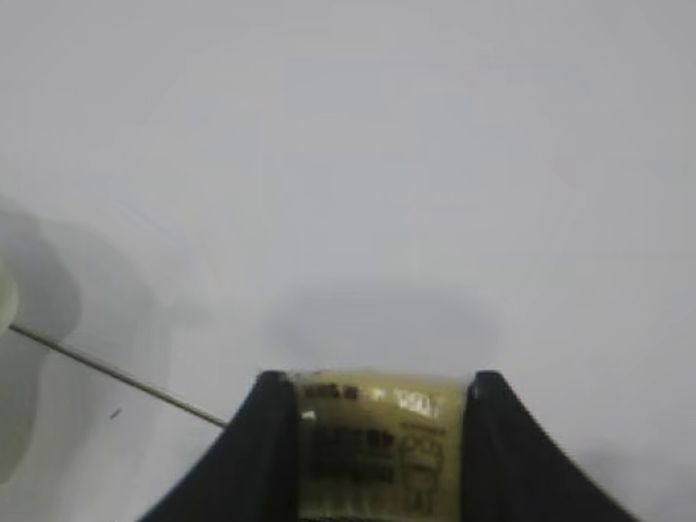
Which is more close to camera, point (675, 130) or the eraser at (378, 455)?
eraser at (378, 455)
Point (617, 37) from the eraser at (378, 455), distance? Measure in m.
0.421
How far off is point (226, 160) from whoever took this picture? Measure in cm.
40.3
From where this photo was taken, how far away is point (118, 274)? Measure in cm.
35.4
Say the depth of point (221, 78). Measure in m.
0.453
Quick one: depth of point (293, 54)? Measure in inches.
18.4
